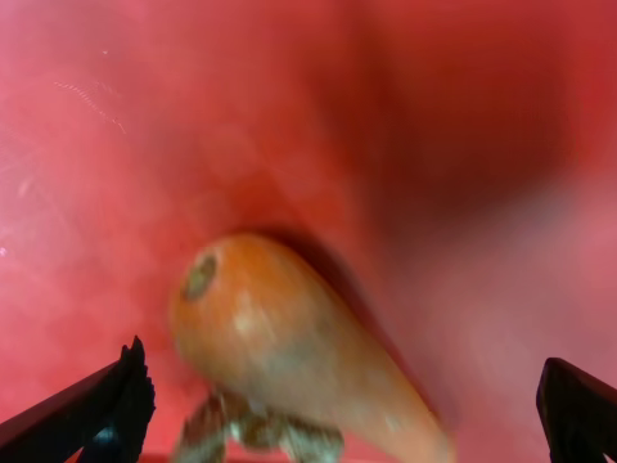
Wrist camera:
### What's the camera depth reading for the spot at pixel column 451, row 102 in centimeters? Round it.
roughly 11cm

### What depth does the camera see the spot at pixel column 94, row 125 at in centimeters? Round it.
roughly 10cm

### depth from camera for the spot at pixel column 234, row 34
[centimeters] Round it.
roughly 10cm

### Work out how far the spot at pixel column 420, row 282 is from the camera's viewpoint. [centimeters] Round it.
roughly 14cm

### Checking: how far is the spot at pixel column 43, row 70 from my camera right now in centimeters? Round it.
roughly 10cm

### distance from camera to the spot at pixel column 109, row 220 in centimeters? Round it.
roughly 11cm

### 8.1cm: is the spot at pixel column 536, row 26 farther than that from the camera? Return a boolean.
true

